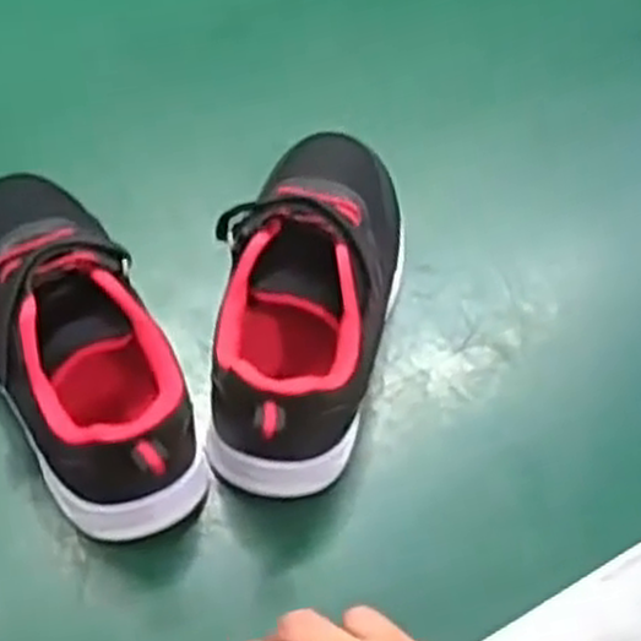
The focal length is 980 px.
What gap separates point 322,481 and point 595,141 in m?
0.282

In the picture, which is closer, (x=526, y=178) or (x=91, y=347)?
(x=91, y=347)

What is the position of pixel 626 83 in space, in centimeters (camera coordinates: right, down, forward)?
(18.9, -14.5, 62.3)

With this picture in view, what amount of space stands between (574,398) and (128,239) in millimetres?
245

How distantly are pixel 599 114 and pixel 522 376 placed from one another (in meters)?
0.199

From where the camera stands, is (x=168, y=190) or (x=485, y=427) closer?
(x=485, y=427)

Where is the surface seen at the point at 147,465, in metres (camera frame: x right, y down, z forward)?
(-0.066, 0.055, 0.370)

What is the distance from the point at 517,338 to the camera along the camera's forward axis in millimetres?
499

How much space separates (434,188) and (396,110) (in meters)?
0.070

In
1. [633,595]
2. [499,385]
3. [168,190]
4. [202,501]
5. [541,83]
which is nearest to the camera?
[633,595]

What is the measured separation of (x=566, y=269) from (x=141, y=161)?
240 millimetres

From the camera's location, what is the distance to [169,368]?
420 mm

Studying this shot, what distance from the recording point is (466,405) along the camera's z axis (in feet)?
1.573

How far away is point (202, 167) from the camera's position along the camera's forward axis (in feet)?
1.826

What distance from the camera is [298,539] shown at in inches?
17.34

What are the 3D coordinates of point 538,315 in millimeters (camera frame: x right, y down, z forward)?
(112, -2, 508)

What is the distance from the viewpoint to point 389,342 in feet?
1.628

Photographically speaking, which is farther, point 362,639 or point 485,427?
point 485,427

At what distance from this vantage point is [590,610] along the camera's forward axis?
39.5 cm

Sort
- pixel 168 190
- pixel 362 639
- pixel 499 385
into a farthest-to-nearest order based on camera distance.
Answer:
pixel 168 190
pixel 499 385
pixel 362 639

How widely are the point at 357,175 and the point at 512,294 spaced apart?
0.101 meters

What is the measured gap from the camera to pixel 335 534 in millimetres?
442

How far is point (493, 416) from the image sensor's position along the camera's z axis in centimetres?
47.8
